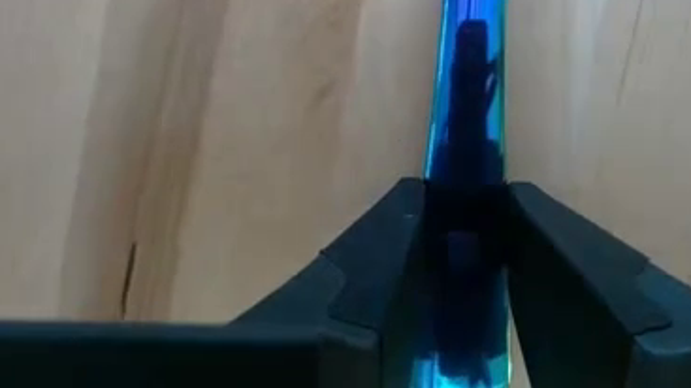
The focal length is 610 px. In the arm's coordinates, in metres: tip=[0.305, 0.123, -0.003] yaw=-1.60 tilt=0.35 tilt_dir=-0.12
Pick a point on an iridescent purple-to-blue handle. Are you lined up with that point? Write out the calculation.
Iridescent purple-to-blue handle: at (471, 46)
Spot straight below the gripper: (464, 214)
Offset right in the image ~ 0.001 m
Offset up in the image ~ 0.029 m
Image right, in the arm's axes = (cos(yaw), sin(yaw)) = (cos(-1.60), sin(-1.60)) = (-0.029, -1.000)
Image up, in the arm's axes = (-sin(yaw), cos(yaw)) = (1.000, -0.029)
Move = offset right * image right + offset up * image up = 0.001 * (-0.029, -1.000) + 0.029 * (1.000, -0.029) = (0.029, -0.002) m
Goal = tip + move = (0.305, 0.123) + (0.029, -0.002) = (0.334, 0.121) m
Distance to move = sqrt(0.029**2 + (-0.002)**2) = 0.029 m
Lined up (within 0.02 m)? 0.029 >= 0.02, so no
